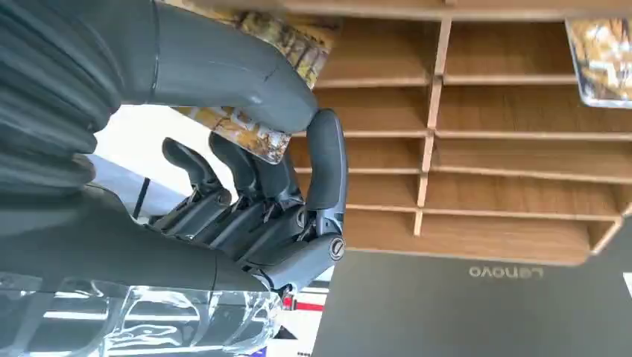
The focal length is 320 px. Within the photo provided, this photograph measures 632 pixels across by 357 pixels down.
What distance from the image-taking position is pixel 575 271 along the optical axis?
25.9 cm

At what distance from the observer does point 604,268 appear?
25.2 centimetres

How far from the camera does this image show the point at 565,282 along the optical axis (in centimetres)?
25.8

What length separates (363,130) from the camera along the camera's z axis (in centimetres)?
16.9

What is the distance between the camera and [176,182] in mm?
557
